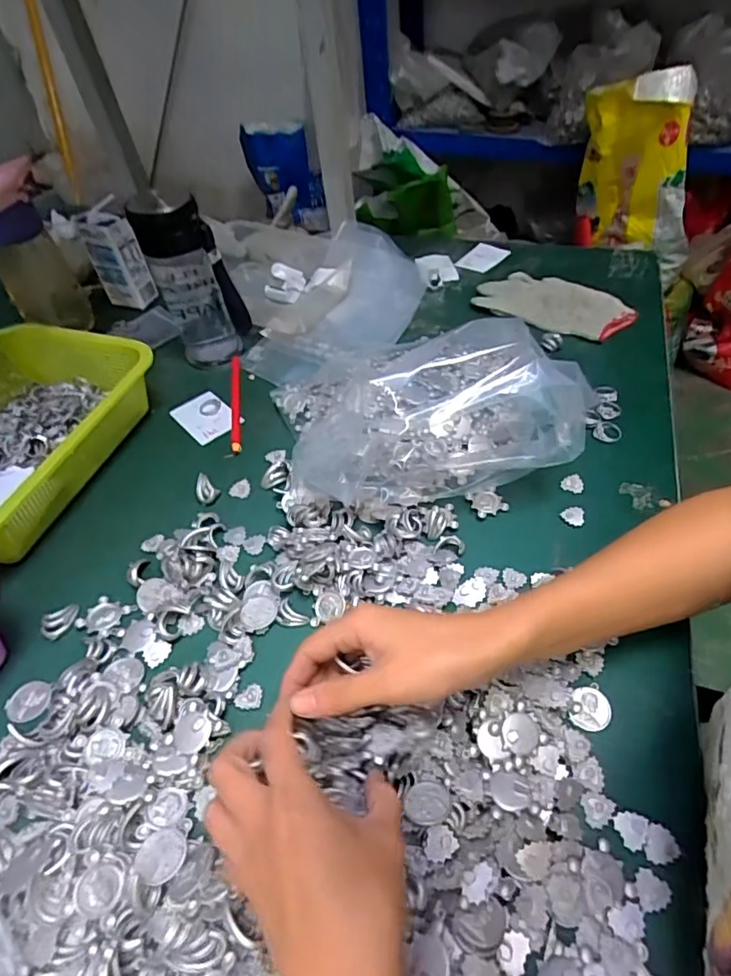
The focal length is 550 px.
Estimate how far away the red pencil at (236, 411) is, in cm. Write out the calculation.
Opposite edges: (236, 355), (236, 455)
Physical size parallel to the image plane: about 11.2 cm
Size in pixels = 455 - 355 = 100 px
Distance from the camera = focal length * physical size / size in pixels = 550 * 11.2 / 100 = 61.6 cm
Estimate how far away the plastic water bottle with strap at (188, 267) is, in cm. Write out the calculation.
Opposite edges: (147, 191), (224, 362)
Physical size parallel to the image plane: about 21.5 cm
Size in pixels = sqrt((224 - 147)^2 + (362 - 191)^2) = 188 px
Distance from the camera = focal length * physical size / size in pixels = 550 * 21.5 / 188 = 62.9 cm
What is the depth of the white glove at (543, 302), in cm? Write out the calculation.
Opposite edges: (480, 284), (628, 327)
Physical size parallel to the image plane: about 19.7 cm
Size in pixels = sqrt((628 - 480)^2 + (327 - 284)^2) = 154 px
Distance from the camera = focal length * physical size / size in pixels = 550 * 19.7 / 154 = 70.4 cm
